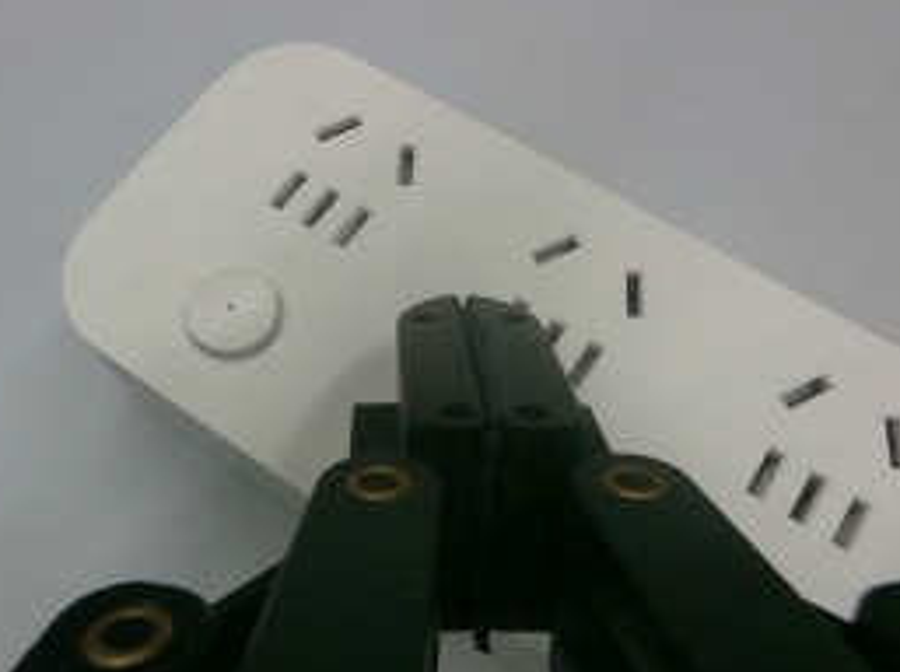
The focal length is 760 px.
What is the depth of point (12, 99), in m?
0.17
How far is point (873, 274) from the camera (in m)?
0.15
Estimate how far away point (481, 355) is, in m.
0.09
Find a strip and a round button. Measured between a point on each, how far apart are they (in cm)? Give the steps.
Strip: pixel (751, 351), depth ≈ 11.2 cm
Round button: pixel (236, 316), depth ≈ 11.4 cm
Gap across the image ≈ 7.6 cm
Depth gap = 11.4 - 11.2 = 0.2 cm
Total distance = √(gap across the image² + depth gap²) = √(7.6² + 0.2²) = 7.6 cm
